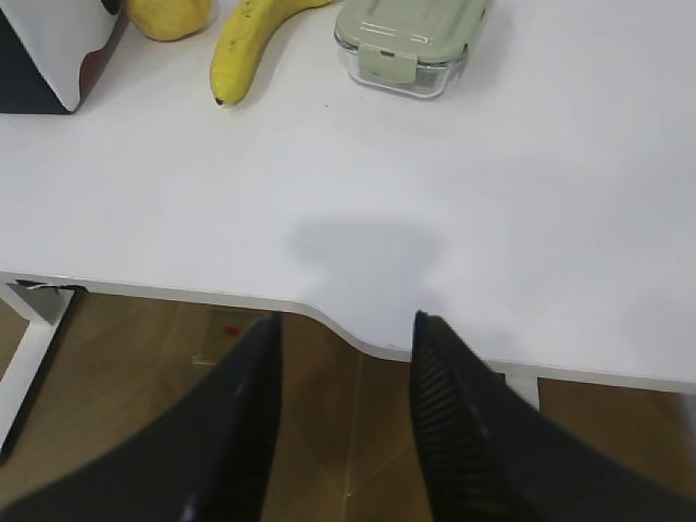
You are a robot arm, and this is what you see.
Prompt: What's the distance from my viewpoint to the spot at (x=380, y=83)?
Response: Close to 43.1 centimetres.

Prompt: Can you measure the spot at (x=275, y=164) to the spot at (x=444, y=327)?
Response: About 31.1 centimetres, straight-line.

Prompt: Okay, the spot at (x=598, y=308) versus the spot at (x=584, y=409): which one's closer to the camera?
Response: The spot at (x=598, y=308) is nearer the lens.

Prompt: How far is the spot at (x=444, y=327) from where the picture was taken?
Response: The depth is 11.0 centimetres.

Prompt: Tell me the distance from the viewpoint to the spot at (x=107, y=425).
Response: Around 106.0 centimetres.

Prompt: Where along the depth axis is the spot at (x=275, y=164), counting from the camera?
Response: The spot at (x=275, y=164) sits about 40.2 centimetres away.

